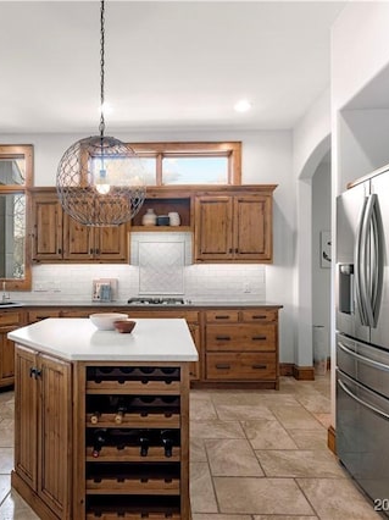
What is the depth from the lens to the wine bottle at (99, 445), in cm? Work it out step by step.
Edges: (99, 429), (97, 458)
Real span across the view ≈ 14.4 cm
Apparent span = √((99 - 97)² + (458 - 429)²) = 29 px
Focal length ≈ 390 px
Depth = focal length × real span / apparent span = 390 × 14.4 / 29 = 193.7 cm
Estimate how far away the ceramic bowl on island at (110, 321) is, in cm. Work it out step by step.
Edges: (89, 317), (128, 317)
Real span across the view ≈ 26.7 cm
Apparent span = 128 - 89 = 39 px
Depth = focal length × real span / apparent span = 390 × 26.7 / 39 = 267.0 cm
